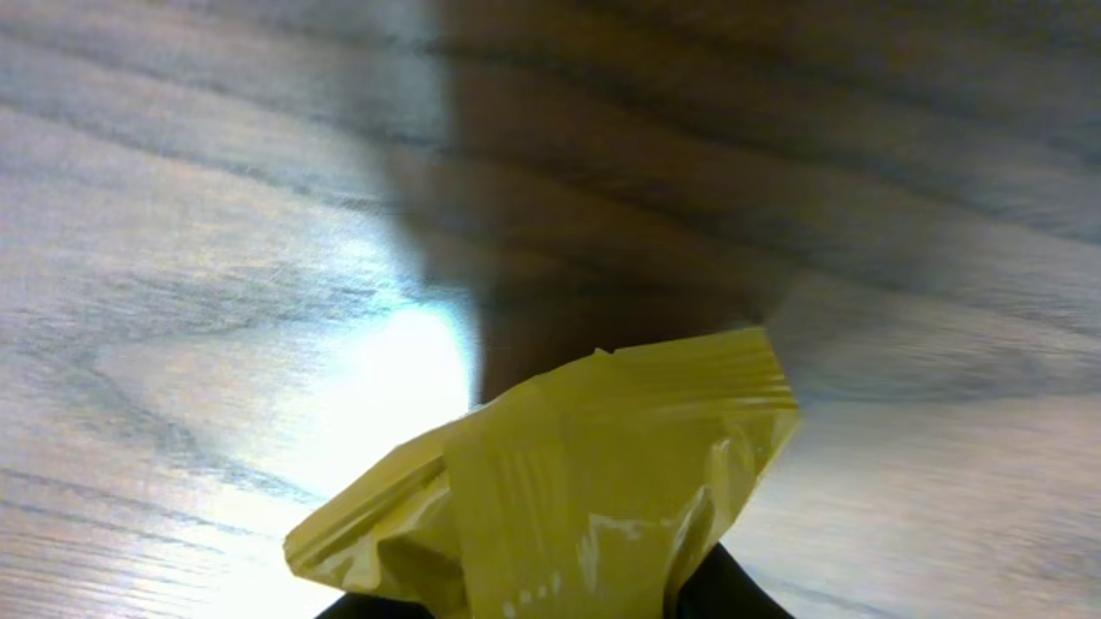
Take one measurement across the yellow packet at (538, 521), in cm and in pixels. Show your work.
True size: about 5.4 cm
Edge pixels: (366, 593), (795, 415)
Size in pixels = sqrt((795 - 366)^2 + (593 - 415)^2) = 464 px
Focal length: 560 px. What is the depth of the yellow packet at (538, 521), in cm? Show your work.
Depth = focal length * true size / size in pixels = 560 * 5.4 / 464 = 6.5 cm
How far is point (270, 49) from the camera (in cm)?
6.3
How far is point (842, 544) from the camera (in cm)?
10.7
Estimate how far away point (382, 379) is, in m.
0.09
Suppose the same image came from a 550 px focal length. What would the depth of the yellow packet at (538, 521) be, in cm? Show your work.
Depth = focal length * true size / size in pixels = 550 * 5.4 / 464 = 6.4 cm
